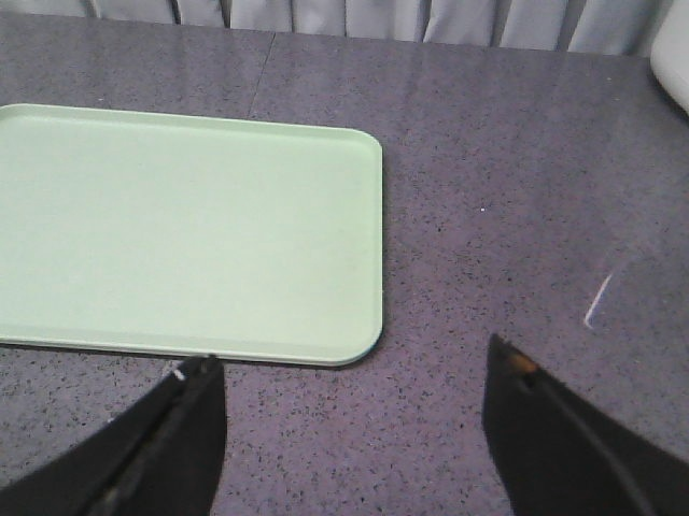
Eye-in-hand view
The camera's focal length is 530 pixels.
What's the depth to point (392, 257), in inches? 16.2
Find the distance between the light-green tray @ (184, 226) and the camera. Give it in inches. 16.4
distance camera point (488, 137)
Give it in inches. 21.2
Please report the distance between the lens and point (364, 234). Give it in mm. 423
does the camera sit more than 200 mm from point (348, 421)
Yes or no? yes
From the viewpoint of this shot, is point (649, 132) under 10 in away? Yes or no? no
